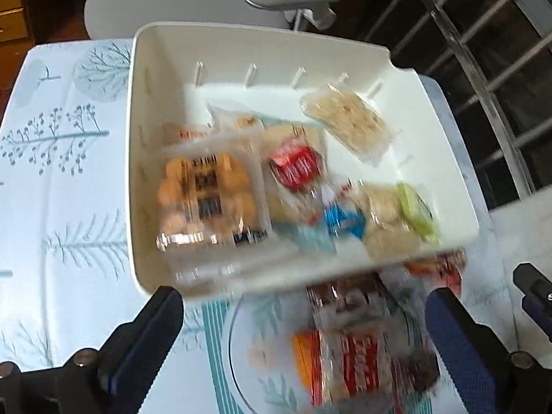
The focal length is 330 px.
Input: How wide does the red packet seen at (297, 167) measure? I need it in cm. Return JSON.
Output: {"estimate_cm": 4.4}
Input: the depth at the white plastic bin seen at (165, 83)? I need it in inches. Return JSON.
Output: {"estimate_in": 12.2}
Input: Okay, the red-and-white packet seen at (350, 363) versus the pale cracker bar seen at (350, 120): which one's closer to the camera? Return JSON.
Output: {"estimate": "red-and-white packet"}
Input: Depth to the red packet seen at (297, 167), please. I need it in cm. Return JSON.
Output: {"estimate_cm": 28.3}
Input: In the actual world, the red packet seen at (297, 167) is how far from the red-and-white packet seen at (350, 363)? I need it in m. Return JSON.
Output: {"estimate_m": 0.177}
